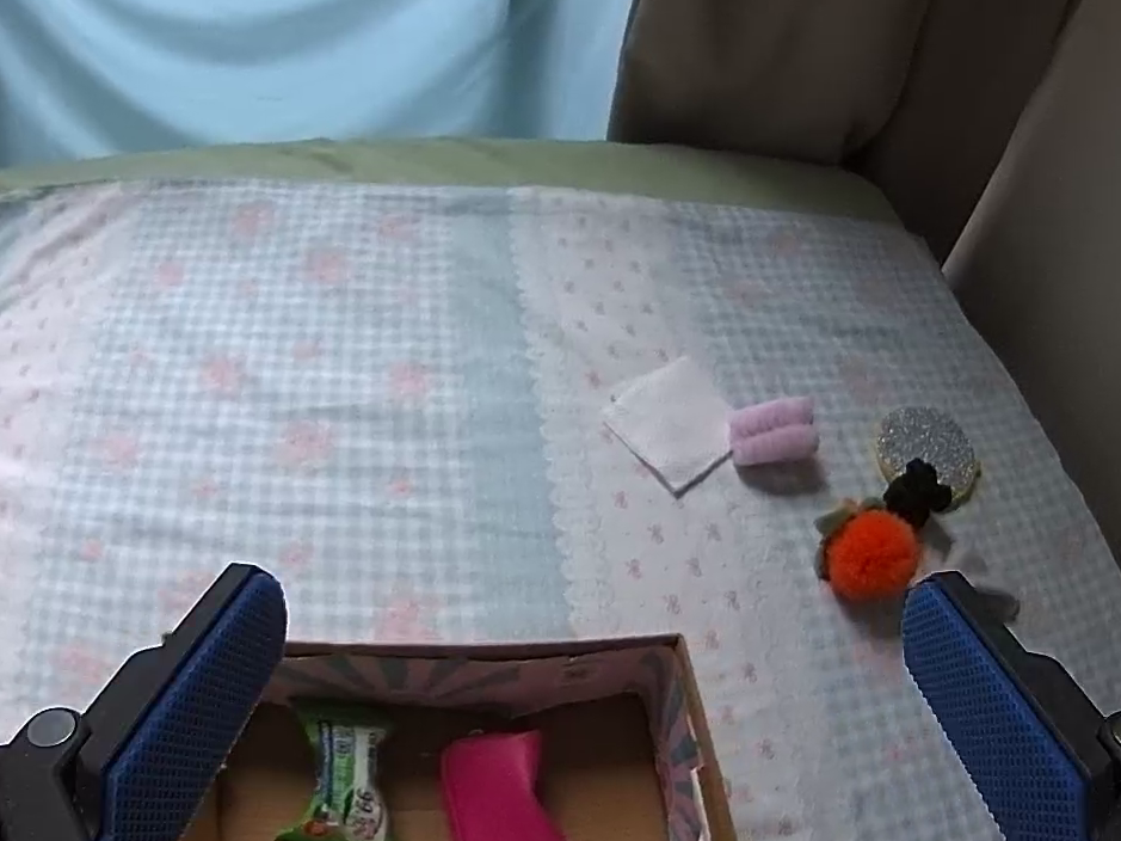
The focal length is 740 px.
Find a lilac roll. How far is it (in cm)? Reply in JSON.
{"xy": [777, 440], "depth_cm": 60.8}
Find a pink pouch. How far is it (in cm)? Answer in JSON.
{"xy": [503, 811], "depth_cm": 38.0}
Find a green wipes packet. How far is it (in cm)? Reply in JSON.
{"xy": [347, 799], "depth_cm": 36.3}
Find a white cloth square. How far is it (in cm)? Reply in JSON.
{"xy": [672, 425], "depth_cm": 65.0}
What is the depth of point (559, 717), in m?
0.465
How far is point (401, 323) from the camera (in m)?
0.677
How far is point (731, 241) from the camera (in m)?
0.831
